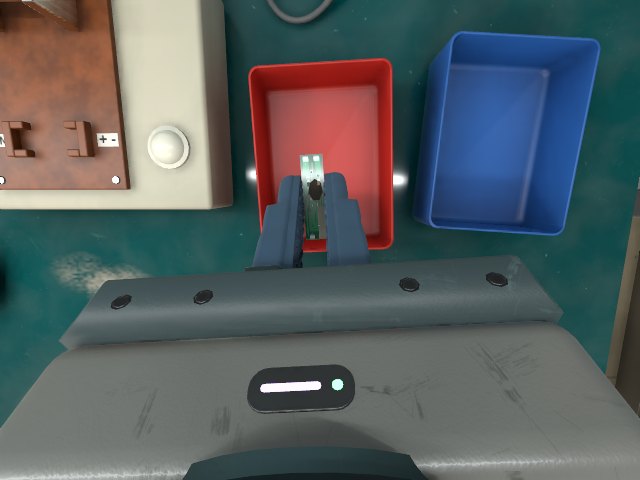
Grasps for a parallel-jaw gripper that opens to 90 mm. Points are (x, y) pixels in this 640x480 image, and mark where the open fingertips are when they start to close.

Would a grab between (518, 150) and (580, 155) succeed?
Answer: Yes

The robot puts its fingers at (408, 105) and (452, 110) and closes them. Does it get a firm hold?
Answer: Yes

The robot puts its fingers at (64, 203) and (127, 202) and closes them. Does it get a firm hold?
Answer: No

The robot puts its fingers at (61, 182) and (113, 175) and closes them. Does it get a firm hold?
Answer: No

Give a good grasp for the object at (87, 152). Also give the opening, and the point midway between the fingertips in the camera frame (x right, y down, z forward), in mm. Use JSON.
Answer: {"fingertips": [[55, 140], [109, 140]], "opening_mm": 38, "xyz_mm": [-170, -71, 213]}

